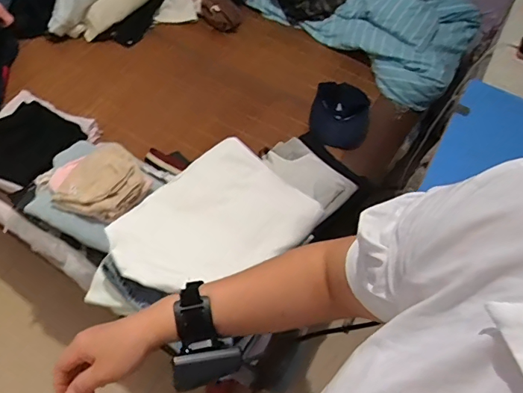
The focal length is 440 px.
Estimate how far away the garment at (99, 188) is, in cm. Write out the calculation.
Opposite edges: (56, 207), (133, 155)
Physical size ≈ 18.4 cm
Size in pixels = sqrt((133 - 56)^2 + (207 - 155)^2) = 93 px
Distance = focal length * physical size / size in pixels = 440 * 18.4 / 93 = 87.1 cm
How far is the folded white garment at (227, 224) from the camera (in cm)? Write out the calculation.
Opposite edges: (139, 283), (280, 177)
Physical size ≈ 27.6 cm
Size in pixels = sqrt((280 - 139)^2 + (283 - 177)^2) = 176 px
Distance = focal length * physical size / size in pixels = 440 * 27.6 / 176 = 69.0 cm
